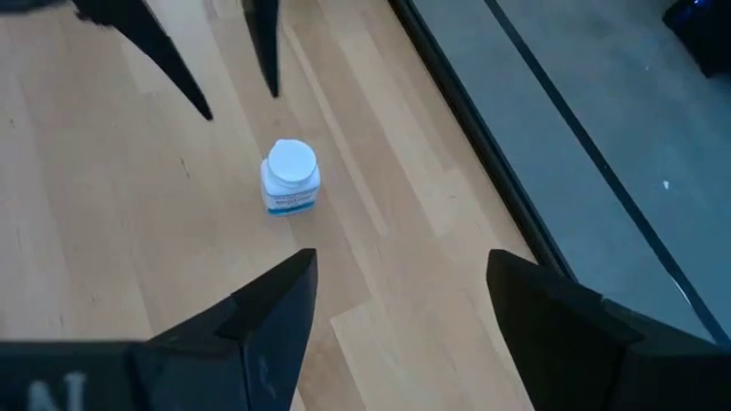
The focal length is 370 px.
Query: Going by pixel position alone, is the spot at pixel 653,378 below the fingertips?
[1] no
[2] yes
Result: [2] yes
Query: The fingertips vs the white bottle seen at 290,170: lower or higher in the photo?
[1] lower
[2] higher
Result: [1] lower
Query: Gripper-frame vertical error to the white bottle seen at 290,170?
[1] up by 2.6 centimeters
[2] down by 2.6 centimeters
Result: [2] down by 2.6 centimeters
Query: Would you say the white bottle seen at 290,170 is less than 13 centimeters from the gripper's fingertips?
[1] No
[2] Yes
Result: [1] No
